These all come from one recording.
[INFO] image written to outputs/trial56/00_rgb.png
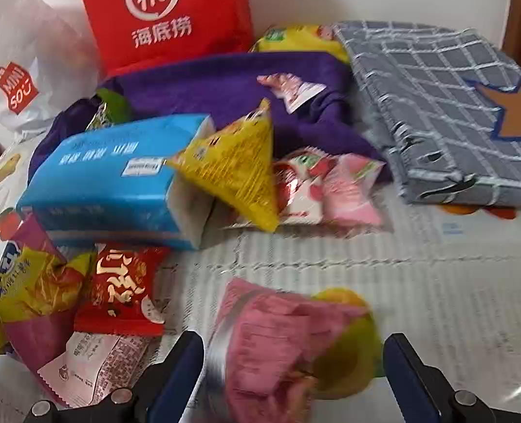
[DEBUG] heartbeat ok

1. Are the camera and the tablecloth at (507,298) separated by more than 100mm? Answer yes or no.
yes
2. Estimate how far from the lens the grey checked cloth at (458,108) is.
about 251mm
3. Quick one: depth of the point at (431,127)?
about 202mm
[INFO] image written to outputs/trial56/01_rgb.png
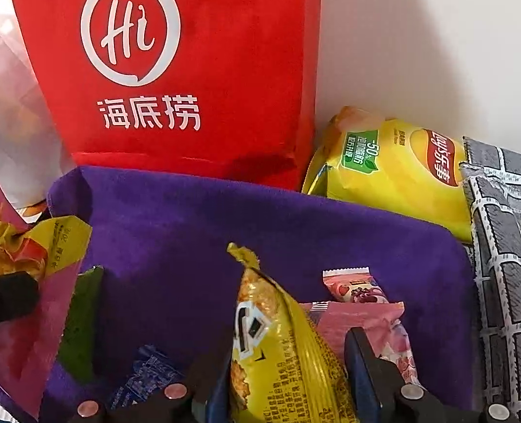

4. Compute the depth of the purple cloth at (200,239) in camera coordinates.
about 223mm
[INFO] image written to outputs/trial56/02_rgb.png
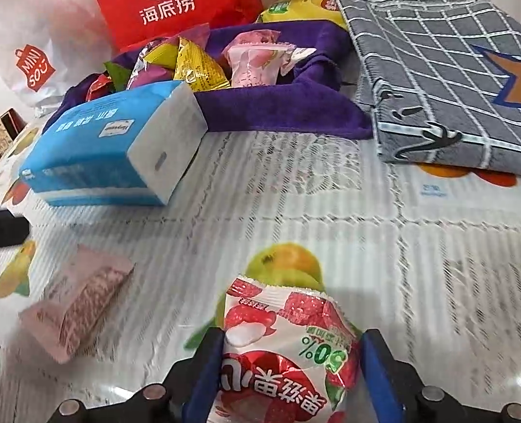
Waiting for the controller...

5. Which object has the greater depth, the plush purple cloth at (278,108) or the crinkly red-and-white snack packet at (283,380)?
the plush purple cloth
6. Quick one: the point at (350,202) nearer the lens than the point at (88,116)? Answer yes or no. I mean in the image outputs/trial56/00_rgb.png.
yes
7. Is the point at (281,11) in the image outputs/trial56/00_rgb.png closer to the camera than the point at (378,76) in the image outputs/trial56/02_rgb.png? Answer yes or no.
no
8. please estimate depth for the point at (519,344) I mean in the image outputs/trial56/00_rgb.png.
about 114mm
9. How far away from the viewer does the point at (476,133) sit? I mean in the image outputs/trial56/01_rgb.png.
about 251mm
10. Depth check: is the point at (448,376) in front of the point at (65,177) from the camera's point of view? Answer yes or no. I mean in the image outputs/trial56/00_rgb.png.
yes
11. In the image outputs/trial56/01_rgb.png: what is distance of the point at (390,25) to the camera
about 212mm
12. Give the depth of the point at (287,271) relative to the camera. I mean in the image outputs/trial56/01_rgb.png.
about 198mm
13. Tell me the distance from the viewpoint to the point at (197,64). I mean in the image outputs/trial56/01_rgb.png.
about 162mm
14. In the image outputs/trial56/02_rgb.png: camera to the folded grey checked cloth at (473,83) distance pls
about 207mm
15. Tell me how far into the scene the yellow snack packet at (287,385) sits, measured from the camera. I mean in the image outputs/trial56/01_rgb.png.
about 77mm
